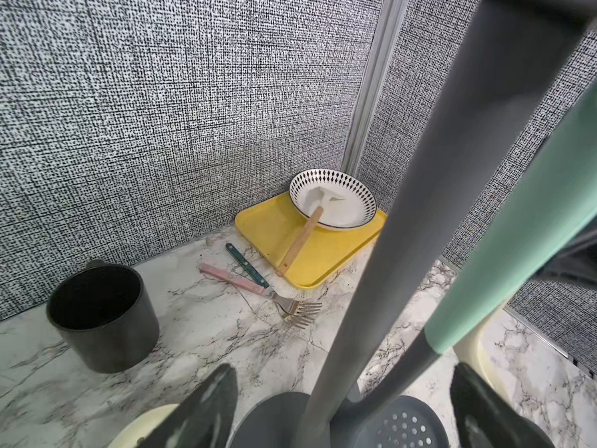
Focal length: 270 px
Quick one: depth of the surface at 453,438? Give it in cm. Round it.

~33 centimeters

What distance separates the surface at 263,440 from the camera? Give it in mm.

~314 millimeters

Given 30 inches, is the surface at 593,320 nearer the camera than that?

yes

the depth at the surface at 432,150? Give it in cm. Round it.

~6 centimeters

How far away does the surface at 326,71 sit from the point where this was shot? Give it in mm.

~528 millimeters

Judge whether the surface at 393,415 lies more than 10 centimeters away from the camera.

yes

